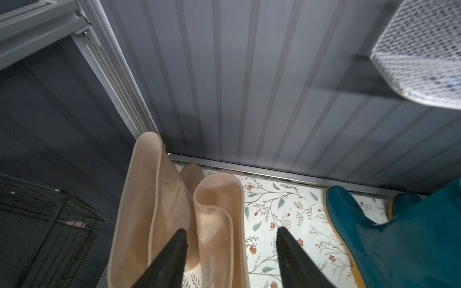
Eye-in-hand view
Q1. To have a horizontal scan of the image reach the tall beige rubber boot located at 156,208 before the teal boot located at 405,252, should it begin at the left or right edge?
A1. left

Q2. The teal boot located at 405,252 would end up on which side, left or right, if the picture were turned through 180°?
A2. left

